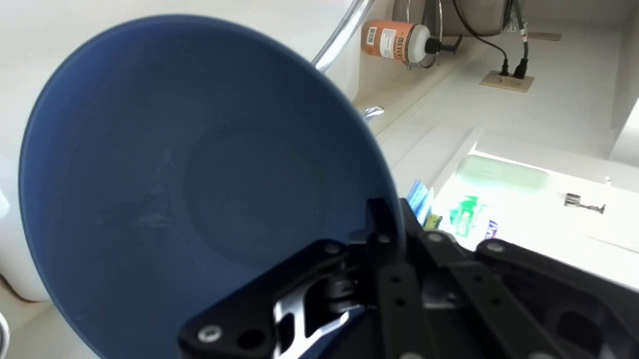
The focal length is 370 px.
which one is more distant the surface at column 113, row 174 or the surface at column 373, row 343 It would be the surface at column 113, row 174.
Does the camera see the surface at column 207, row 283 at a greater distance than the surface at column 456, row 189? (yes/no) no
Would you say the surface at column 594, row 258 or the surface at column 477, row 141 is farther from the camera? the surface at column 477, row 141
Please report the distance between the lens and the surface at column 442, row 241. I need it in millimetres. It's 127 millimetres away.
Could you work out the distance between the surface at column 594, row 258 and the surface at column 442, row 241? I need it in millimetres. Close to 536 millimetres.
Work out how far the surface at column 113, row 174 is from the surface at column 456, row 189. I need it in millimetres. About 494 millimetres apart.
